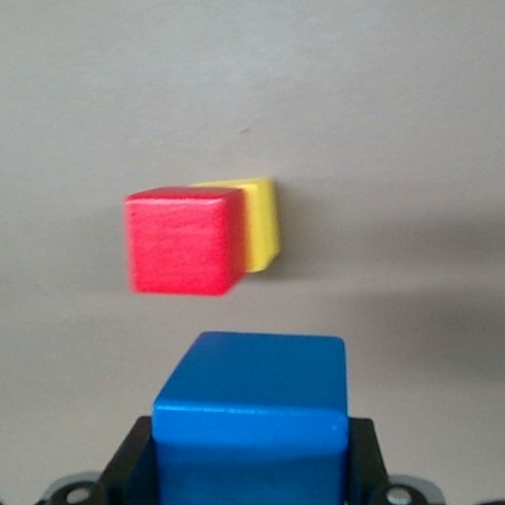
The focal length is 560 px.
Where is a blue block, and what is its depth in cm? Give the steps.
Location: (251, 409)
Endpoints: (157, 449), (344, 457)
Apparent size = sqrt((344 - 157)**2 + (457 - 449)**2) = 187 px
Physical size ~ 4.7 cm
Distance = focal length * physical size / apparent size = 560 * 4.7 / 187 = 14.1 cm
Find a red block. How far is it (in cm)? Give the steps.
Location: (184, 231)
Endpoints: (185, 188), (185, 293)
Apparent size = 293 - 188 = 105 px
Physical size ~ 4.9 cm
Distance = focal length * physical size / apparent size = 560 * 4.9 / 105 = 26.1 cm
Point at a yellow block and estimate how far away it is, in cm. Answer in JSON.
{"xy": [260, 215], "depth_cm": 31.1}
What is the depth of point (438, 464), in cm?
36.8
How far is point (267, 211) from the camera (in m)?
0.327
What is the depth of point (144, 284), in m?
0.262
